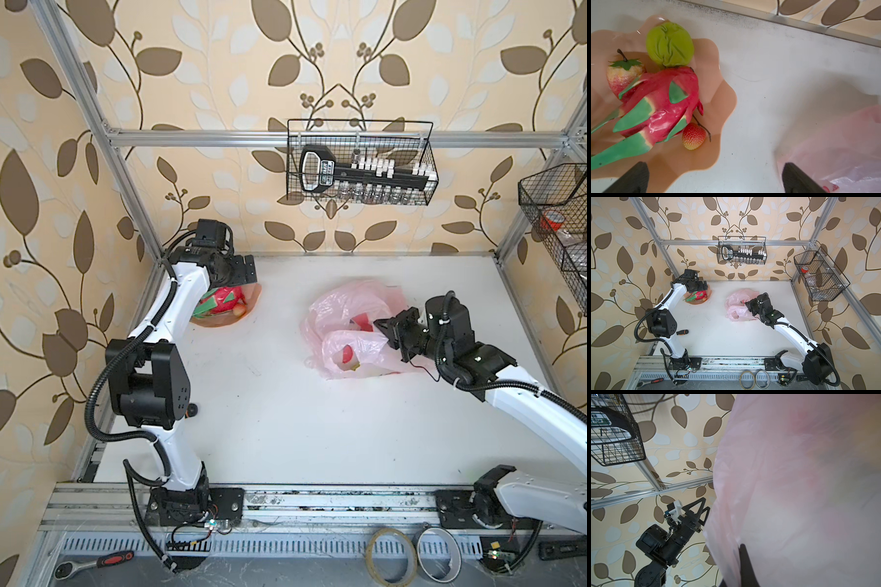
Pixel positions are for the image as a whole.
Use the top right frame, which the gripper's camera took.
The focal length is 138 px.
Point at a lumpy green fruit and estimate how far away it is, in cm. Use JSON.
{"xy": [669, 43], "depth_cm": 19.1}
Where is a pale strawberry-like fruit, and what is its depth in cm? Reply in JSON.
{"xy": [624, 78], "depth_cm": 20.0}
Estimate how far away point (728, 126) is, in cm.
28.9
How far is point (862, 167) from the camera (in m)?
0.200
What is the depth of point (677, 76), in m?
0.187
